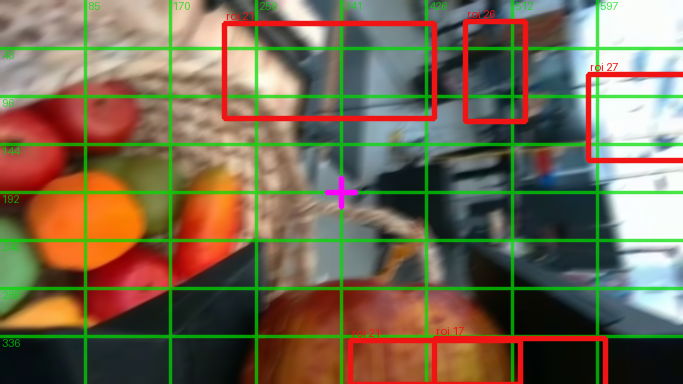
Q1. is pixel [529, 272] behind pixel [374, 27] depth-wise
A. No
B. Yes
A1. A. No

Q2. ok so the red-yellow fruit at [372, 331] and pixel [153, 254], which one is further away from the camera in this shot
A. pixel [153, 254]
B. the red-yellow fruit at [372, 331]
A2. A. pixel [153, 254]

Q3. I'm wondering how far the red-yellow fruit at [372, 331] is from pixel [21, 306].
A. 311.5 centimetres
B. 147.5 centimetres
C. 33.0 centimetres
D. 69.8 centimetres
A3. C. 33.0 centimetres

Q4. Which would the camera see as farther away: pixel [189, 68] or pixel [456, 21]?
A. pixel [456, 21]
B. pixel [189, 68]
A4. A. pixel [456, 21]

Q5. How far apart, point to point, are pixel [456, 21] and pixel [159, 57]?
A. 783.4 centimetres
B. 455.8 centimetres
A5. B. 455.8 centimetres

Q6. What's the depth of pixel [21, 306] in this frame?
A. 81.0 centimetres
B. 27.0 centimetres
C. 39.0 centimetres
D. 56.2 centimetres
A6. B. 27.0 centimetres

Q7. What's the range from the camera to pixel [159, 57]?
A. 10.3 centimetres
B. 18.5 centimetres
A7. B. 18.5 centimetres

